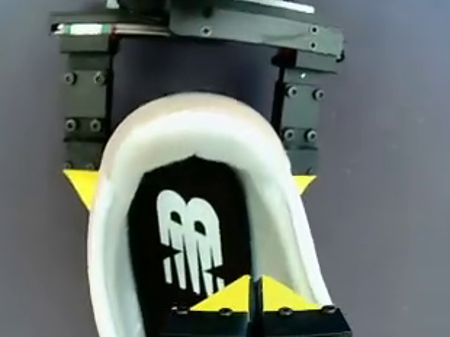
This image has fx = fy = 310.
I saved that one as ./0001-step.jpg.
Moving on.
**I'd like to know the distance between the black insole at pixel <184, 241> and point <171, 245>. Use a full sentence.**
A string stretched from the black insole at pixel <184, 241> to point <171, 245> would measure 6 mm.

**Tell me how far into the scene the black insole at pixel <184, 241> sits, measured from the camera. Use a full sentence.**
Along the camera's viewing axis, the black insole at pixel <184, 241> is 144 mm out.

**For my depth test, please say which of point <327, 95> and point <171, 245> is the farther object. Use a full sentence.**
Comparing point <327, 95> with point <171, 245>, the object at greater depth is point <327, 95>.

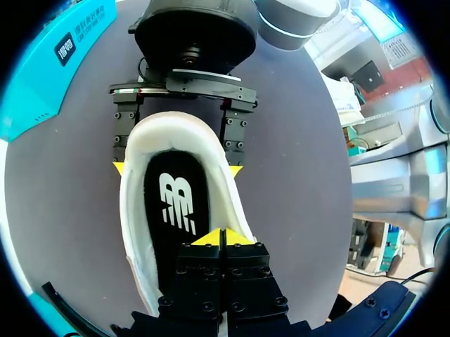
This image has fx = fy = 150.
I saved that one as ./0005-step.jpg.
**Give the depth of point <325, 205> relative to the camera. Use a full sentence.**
Seen from the camera, point <325, 205> lies at a depth of 243 mm.

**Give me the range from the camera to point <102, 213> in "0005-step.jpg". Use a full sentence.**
From the lens, point <102, 213> in "0005-step.jpg" is about 132 mm away.

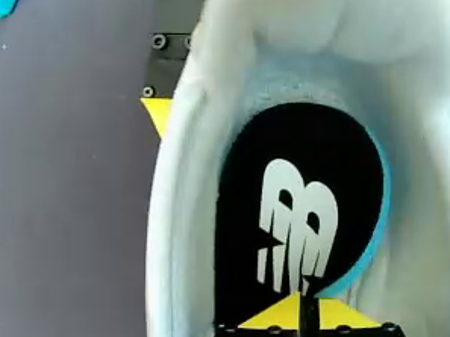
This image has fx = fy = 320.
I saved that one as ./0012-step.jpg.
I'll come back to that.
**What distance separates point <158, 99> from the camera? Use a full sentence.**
The image puts point <158, 99> at a depth of 104 mm.

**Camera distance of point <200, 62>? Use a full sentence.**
Point <200, 62> sits 64 mm from the camera.

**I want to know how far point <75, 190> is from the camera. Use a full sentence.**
From the viewpoint of this photo, point <75, 190> is 162 mm away.

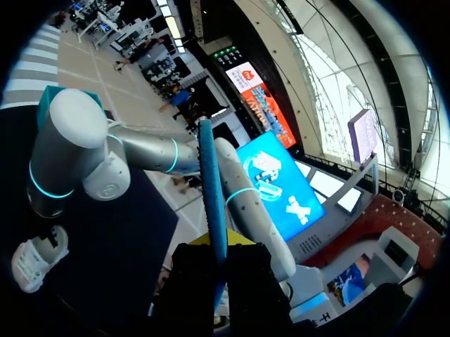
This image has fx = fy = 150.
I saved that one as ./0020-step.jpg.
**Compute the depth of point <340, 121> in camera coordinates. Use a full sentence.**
In this image, the depth of point <340, 121> is roughly 4247 mm.

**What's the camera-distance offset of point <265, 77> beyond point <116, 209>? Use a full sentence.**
The extra depth of point <265, 77> over point <116, 209> is 5841 mm.

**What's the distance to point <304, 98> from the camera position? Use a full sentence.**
The distance between the lens and point <304, 98> is 5626 mm.

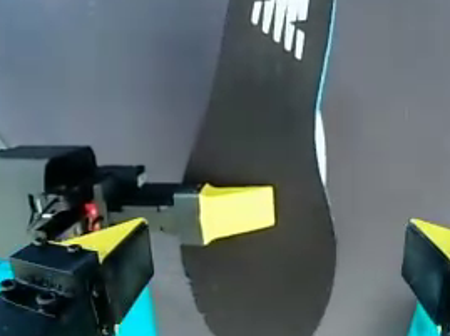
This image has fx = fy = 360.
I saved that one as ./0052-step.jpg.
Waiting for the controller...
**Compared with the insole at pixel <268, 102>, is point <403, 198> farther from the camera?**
Yes.

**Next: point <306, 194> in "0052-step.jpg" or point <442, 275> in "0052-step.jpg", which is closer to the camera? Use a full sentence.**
Of point <306, 194> in "0052-step.jpg" and point <442, 275> in "0052-step.jpg", the one in front from the camera's view is point <442, 275> in "0052-step.jpg".

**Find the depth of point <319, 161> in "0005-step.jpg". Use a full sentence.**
Point <319, 161> in "0005-step.jpg" has a depth from the camera of 249 mm.

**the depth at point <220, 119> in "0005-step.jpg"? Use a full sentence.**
Looking through the camera, point <220, 119> in "0005-step.jpg" is about 196 mm away.

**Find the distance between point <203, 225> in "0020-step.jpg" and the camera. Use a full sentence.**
The distance between the lens and point <203, 225> in "0020-step.jpg" is 3222 mm.

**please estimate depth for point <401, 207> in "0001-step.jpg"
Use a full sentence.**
Seen from the camera, point <401, 207> in "0001-step.jpg" lies at a depth of 213 mm.

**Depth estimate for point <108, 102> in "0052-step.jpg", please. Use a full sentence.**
Point <108, 102> in "0052-step.jpg" lies at roughly 465 mm from the camera.

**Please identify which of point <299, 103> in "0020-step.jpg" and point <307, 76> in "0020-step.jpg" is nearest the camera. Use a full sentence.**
Comparing point <299, 103> in "0020-step.jpg" with point <307, 76> in "0020-step.jpg", the nearer to the camera is point <307, 76> in "0020-step.jpg".

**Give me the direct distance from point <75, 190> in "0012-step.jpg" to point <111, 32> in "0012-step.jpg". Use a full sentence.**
The direct distance between point <75, 190> in "0012-step.jpg" and point <111, 32> in "0012-step.jpg" works out to 93 mm.

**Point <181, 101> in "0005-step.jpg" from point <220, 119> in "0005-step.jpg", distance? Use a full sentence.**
Point <181, 101> in "0005-step.jpg" and point <220, 119> in "0005-step.jpg" sit about 60 mm from each other.

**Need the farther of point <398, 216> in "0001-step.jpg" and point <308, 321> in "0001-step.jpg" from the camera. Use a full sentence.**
Seen from the camera, of point <398, 216> in "0001-step.jpg" and point <308, 321> in "0001-step.jpg" the further one is point <398, 216> in "0001-step.jpg".

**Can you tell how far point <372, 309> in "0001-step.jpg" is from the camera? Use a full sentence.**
From the lens, point <372, 309> in "0001-step.jpg" is about 198 mm away.

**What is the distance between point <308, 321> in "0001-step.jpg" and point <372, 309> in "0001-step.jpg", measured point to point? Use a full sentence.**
In the real scene, point <308, 321> in "0001-step.jpg" and point <372, 309> in "0001-step.jpg" are separated by 162 mm, point to point.

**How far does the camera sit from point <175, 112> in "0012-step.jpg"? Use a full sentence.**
The distance between the lens and point <175, 112> in "0012-step.jpg" is 68 mm.

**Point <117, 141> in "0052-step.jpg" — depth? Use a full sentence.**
From where the picture was taken, point <117, 141> in "0052-step.jpg" is about 476 mm away.

